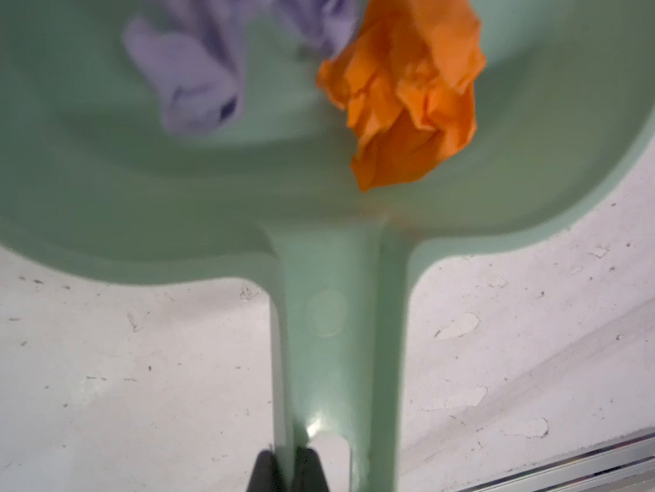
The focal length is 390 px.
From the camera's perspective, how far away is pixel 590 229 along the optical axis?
0.153m

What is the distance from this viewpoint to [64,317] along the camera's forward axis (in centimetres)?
11.9

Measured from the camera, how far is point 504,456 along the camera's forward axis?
0.755 feet

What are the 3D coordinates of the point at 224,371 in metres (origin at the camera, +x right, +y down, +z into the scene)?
(-0.040, 0.045, 0.148)

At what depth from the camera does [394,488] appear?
93 millimetres

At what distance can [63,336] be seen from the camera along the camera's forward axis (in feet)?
0.403

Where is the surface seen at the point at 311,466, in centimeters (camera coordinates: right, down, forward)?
(-0.4, 4.5, 8.6)

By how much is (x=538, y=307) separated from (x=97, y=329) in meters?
0.167

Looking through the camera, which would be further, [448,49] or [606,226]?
[606,226]

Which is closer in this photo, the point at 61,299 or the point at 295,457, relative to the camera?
the point at 295,457

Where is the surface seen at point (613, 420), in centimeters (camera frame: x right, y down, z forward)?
(15.7, 9.0, 23.5)

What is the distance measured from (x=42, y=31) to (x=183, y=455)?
157 mm

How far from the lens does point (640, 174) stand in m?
0.145

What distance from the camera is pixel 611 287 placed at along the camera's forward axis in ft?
0.568

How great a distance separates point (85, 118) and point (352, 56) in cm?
5.9

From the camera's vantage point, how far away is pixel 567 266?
0.161m

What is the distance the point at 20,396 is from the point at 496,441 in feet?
0.729

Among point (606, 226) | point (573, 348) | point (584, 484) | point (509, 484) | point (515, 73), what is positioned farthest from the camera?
point (584, 484)

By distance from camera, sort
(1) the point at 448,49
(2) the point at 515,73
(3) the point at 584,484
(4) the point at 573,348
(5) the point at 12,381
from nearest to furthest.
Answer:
(1) the point at 448,49
(2) the point at 515,73
(5) the point at 12,381
(4) the point at 573,348
(3) the point at 584,484

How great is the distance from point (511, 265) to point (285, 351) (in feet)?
0.350

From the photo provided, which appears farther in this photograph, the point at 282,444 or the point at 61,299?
the point at 61,299

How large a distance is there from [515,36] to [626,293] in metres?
0.126

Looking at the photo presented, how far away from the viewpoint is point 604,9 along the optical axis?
94mm
